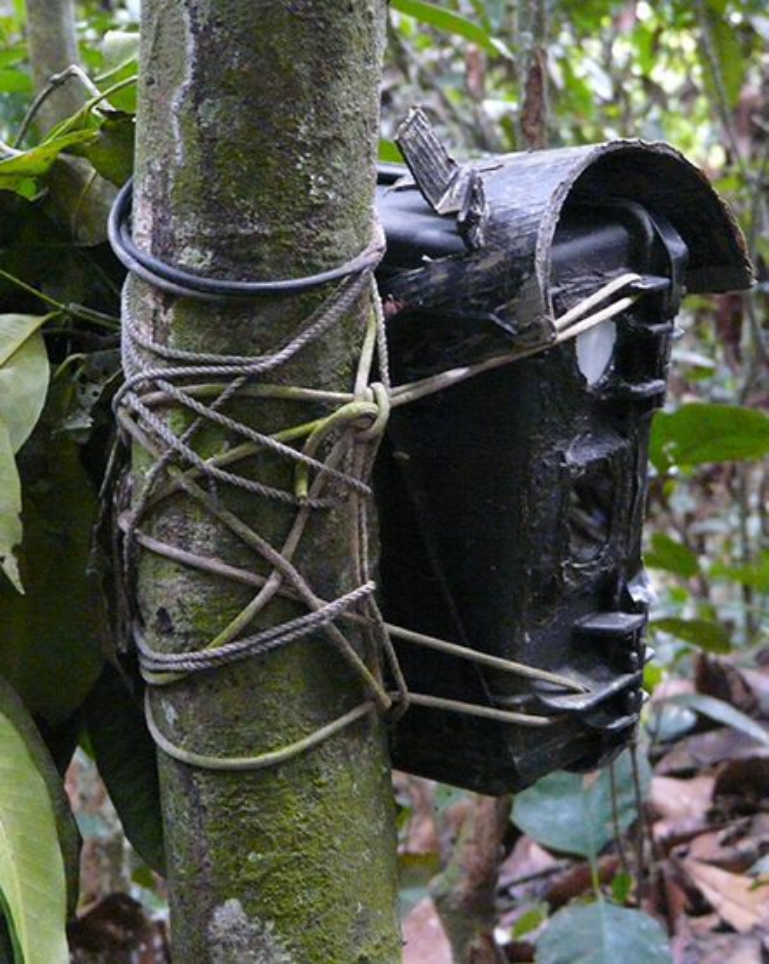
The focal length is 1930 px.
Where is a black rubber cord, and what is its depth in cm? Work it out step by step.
Location: (202, 284)
Edges: (112, 246), (373, 267)
Size in the image = √((373 - 112)² + (267 - 246)²) = 262 px
True size ≈ 9.8 cm
Distance = focal length × true size / size in the image = 1930 × 9.8 / 262 = 72.2 cm
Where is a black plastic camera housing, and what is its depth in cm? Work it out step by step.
Location: (528, 435)
Edges: (496, 790), (554, 153)
Size in the image = √((554 - 496)² + (790 - 153)²) = 640 px
True size ≈ 26.4 cm
Distance = focal length × true size / size in the image = 1930 × 26.4 / 640 = 79.6 cm
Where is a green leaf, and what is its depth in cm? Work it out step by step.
Location: (127, 764)
Edges: (105, 667), (160, 874)
Size in the image = √((160 - 105)² + (874 - 667)²) = 214 px
True size ≈ 9.5 cm
Distance = focal length × true size / size in the image = 1930 × 9.5 / 214 = 85.7 cm
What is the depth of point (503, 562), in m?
0.79
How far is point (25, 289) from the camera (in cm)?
85.6
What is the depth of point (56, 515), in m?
0.84
